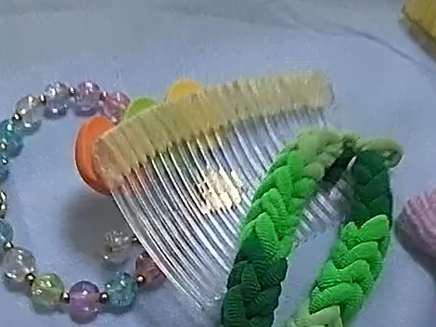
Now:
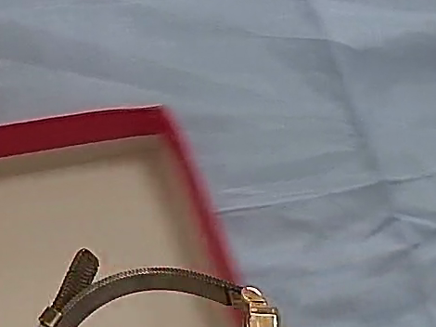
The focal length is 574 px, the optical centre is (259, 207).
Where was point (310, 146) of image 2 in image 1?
out of view
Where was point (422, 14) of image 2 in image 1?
out of view
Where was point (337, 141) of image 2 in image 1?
out of view
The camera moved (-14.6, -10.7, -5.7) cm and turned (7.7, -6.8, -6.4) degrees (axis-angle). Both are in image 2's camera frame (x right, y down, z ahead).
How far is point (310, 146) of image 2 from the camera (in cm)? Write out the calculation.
Same point in image 1: out of view, so can't triangulate
Estimated depth ≈ 28.0 cm
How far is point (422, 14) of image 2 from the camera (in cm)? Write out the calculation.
Same point in image 1: out of view, so can't triangulate
Estimated depth ≈ 36.2 cm
